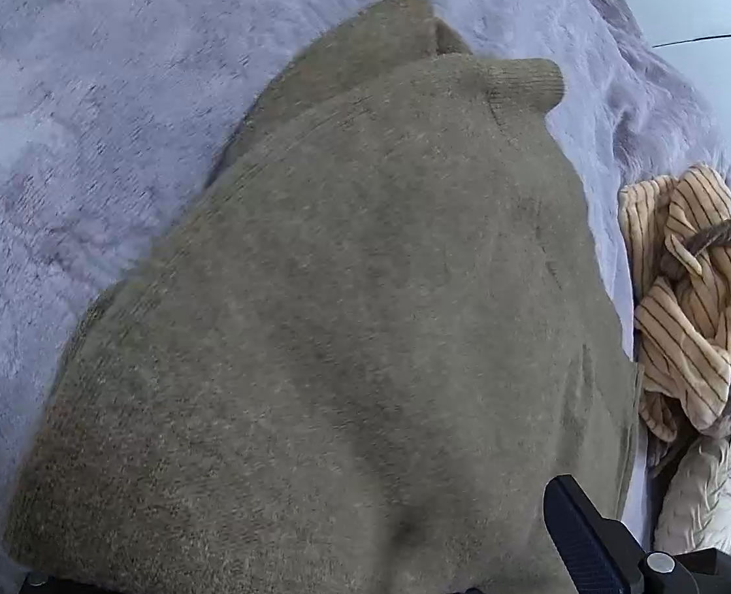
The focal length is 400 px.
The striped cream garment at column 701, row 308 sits 34.9 centimeters from the camera.
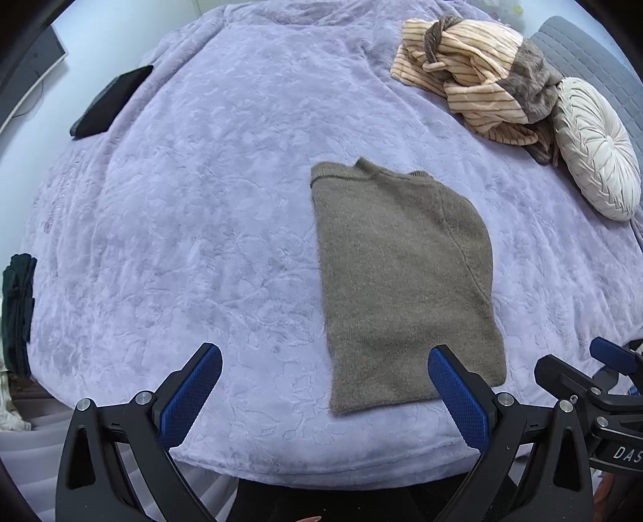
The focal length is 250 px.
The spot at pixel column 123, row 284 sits 27.2 centimeters from the camera.
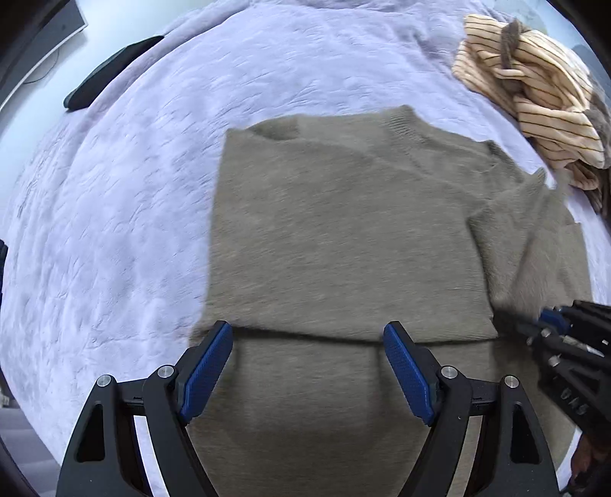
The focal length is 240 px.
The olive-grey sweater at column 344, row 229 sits 15.2 centimeters from the camera.
